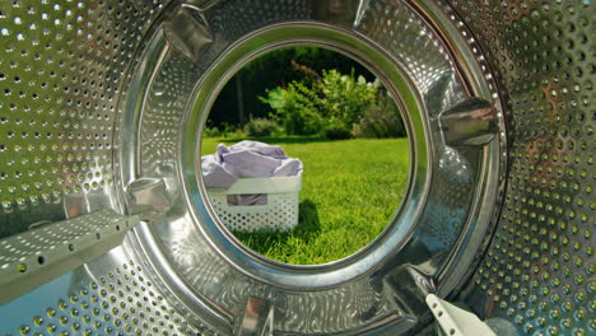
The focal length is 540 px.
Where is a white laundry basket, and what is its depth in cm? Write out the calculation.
Pixel: (260, 213)
Endpoints: (214, 209), (297, 200)
Span in pixels = √((297 − 214)² + (209 − 200)²) = 83 px
True span ≈ 35.0 cm
Distance from the camera = focal length × true span / span in pixels = 540 × 35.0 / 83 = 227.7 cm
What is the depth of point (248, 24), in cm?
151.6
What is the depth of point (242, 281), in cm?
157.4
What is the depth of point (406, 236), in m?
1.59
